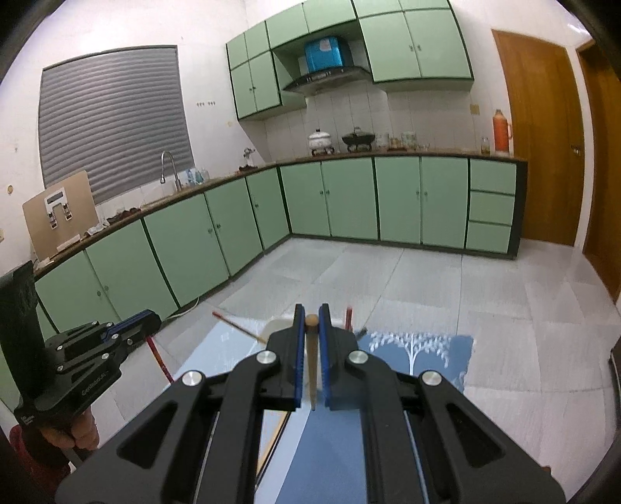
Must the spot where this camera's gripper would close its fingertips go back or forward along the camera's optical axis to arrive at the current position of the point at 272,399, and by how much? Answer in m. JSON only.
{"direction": "back", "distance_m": 0.066}

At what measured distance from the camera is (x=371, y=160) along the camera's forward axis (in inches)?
66.31

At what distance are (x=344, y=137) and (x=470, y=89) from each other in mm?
1250

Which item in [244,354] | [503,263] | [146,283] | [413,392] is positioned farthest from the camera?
[503,263]

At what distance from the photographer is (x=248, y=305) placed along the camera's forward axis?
1.52 meters

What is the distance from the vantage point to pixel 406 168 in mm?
1568

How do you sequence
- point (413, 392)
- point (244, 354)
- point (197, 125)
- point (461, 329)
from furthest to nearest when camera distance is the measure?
point (197, 125) > point (461, 329) > point (244, 354) > point (413, 392)

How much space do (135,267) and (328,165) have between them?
1651 millimetres

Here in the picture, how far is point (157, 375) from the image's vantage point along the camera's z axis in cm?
100.5

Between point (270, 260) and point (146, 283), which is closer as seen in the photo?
point (146, 283)

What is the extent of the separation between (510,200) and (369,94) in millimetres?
1579

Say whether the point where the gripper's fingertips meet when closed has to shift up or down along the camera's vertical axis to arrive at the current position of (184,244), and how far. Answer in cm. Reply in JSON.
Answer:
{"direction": "up", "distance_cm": 9.8}

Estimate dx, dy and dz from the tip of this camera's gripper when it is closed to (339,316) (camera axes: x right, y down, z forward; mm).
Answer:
(159, 314, 1176)

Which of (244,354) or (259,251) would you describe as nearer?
(244,354)

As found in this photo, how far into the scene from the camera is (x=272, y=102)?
1.96 metres

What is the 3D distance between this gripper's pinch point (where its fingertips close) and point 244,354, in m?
0.43

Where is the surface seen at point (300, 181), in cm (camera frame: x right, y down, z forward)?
(-9.5, -66.3, 211.9)

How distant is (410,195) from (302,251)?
1.05m

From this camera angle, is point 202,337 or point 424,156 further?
point 424,156

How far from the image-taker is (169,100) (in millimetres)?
1569

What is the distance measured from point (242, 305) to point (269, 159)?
1.97 m

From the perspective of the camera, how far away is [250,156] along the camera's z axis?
2.45 m

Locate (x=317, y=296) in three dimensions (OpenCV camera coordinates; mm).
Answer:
(40, 274, 1508)

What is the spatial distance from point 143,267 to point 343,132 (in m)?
2.15

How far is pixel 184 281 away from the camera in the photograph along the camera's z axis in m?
1.49

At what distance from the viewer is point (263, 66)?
70.51 inches

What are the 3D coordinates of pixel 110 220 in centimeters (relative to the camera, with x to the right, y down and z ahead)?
(-128.2, -21.4, 111.0)
